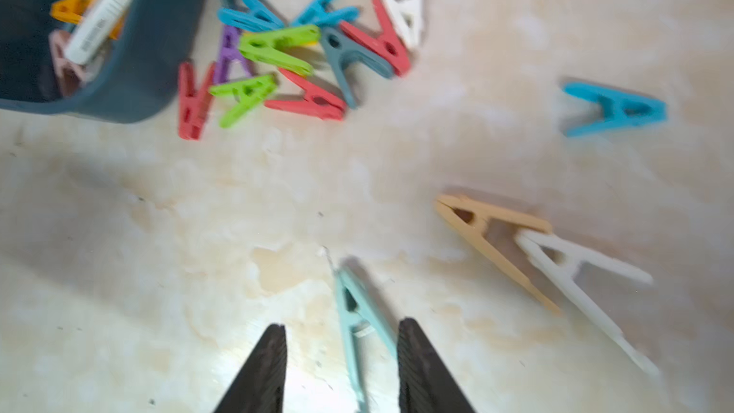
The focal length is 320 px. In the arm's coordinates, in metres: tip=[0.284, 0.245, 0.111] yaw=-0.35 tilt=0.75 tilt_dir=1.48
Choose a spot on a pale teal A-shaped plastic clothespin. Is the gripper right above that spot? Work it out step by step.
Pale teal A-shaped plastic clothespin: pixel (348, 327)
Where the gripper would land: (386, 299)
Gap right in the image ≈ -0.022 m
Gap up in the image ≈ -0.015 m
Image right, in the arm's axes = (cos(yaw), sin(yaw)) = (cos(-0.35), sin(-0.35)) = (0.939, -0.343)
Image up, in the arm's axes = (-sin(yaw), cos(yaw)) = (0.343, 0.939)
Move = gap right * image right + gap up * image up = -0.022 * (0.939, -0.343) + (-0.015) * (0.343, 0.939) = (-0.026, -0.007) m
New position = tip + move = (0.284, 0.245) + (-0.026, -0.007) = (0.258, 0.238) m
Distance to move = sqrt((-0.026)^2 + (-0.007)^2) = 0.027 m
Lined up (within 0.02 m)? 0.027 >= 0.02, so no
